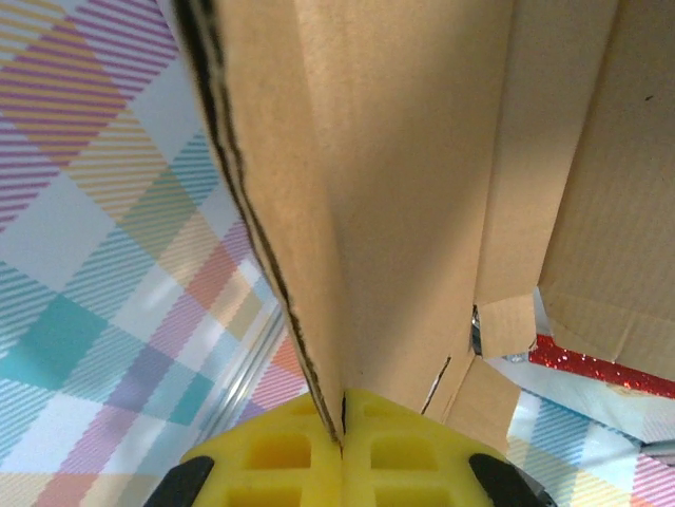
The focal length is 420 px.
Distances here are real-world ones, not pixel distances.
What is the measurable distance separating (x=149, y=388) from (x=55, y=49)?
17.92 inches

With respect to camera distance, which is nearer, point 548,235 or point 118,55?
point 548,235

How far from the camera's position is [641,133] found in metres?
0.219

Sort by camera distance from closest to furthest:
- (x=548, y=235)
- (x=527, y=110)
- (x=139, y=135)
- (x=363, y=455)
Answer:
1. (x=363, y=455)
2. (x=527, y=110)
3. (x=548, y=235)
4. (x=139, y=135)

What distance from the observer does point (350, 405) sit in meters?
0.081

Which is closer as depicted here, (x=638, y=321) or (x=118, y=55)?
(x=638, y=321)

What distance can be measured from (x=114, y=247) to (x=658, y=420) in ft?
2.517

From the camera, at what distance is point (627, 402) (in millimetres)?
596

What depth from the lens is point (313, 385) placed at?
7.1cm

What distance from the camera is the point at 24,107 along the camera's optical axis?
12.30 inches

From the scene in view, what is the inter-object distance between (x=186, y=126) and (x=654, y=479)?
943mm

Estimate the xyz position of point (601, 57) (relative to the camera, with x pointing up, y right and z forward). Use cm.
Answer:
(9.8, 13.4, 20.5)

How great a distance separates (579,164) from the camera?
0.246m

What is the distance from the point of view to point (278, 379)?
2.849 feet

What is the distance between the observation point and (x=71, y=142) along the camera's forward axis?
0.355 metres

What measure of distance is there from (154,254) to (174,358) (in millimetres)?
205

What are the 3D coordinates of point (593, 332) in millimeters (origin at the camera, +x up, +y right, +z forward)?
(-59, 199, 313)
